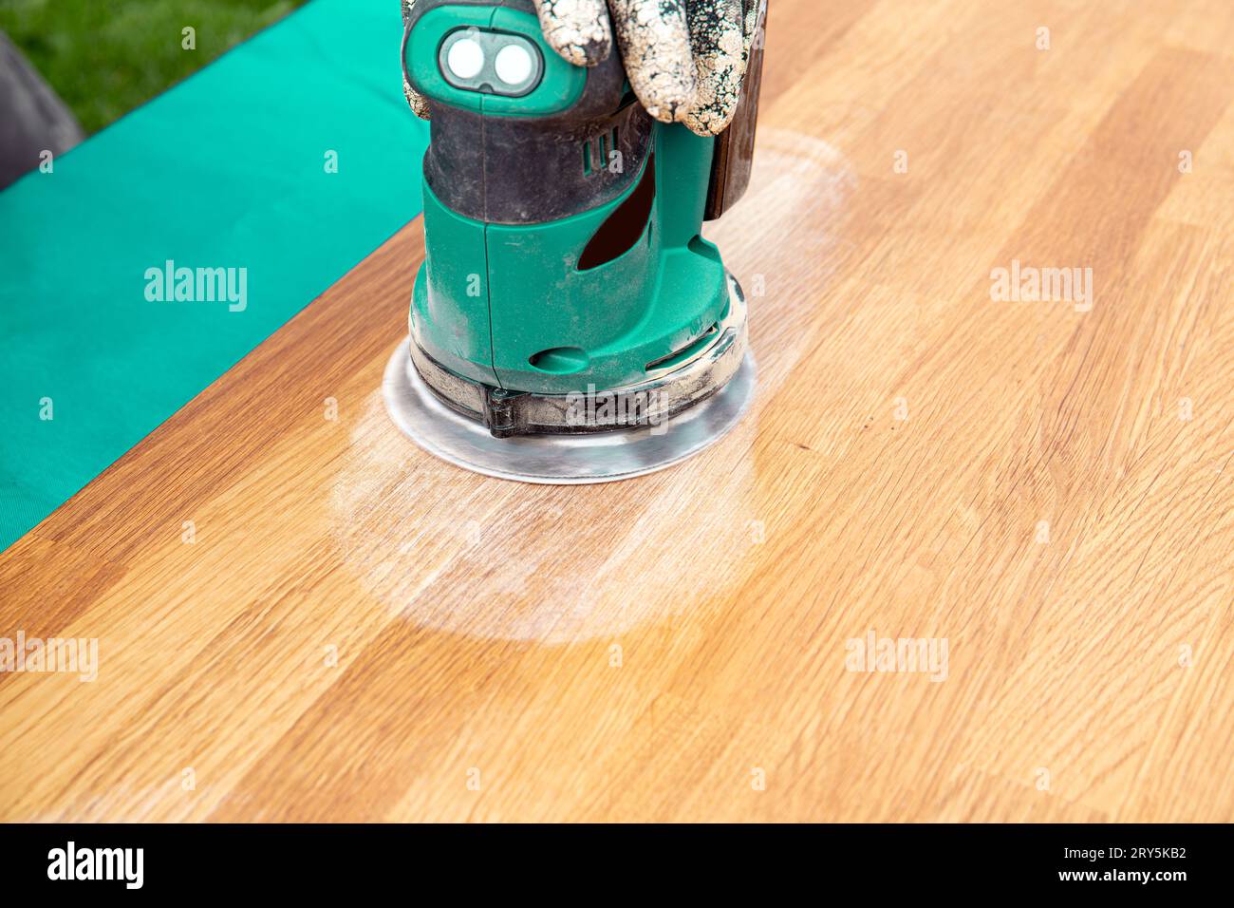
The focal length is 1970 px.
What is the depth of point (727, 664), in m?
0.60
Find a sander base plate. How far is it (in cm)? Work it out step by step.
Pixel: (559, 448)
Edges: (396, 423), (719, 438)
Size in the image = sqrt((719 - 396)^2 + (438 - 423)^2) = 323 px
True size ≈ 11.0 cm
Depth = focal length * true size / size in the image = 1970 * 11.0 / 323 = 67.1 cm
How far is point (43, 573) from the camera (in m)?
0.63
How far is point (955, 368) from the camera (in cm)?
70.9
